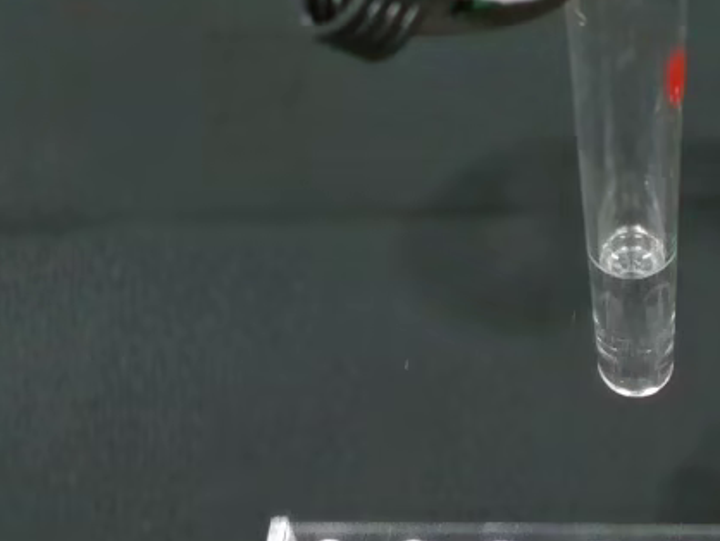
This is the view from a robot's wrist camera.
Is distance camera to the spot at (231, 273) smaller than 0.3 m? Nope
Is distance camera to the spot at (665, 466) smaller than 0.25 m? Nope
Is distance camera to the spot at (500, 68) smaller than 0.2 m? Nope
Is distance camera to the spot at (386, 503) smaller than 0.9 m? Yep
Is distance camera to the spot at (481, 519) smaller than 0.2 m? Nope
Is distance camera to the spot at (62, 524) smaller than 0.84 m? Yep
